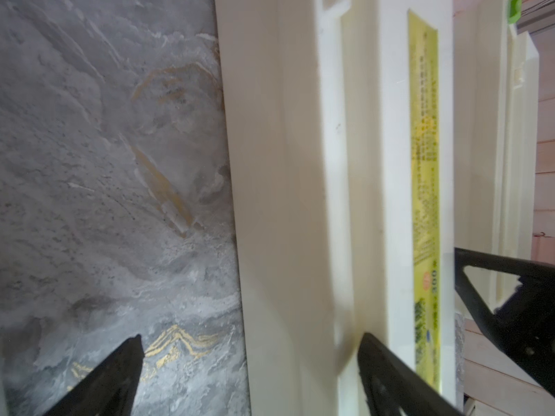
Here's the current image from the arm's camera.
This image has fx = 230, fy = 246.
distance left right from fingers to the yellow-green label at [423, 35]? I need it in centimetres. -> Roughly 7.2 centimetres to the right.
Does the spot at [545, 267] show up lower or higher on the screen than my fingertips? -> In the image, the spot at [545, 267] appears higher than the fingertips.
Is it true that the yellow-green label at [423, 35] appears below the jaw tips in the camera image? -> No.
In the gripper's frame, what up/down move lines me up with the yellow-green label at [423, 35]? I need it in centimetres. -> Move 10.6 centimetres up.
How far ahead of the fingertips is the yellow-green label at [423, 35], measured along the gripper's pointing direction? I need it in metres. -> 0.055 metres in the pointing direction.
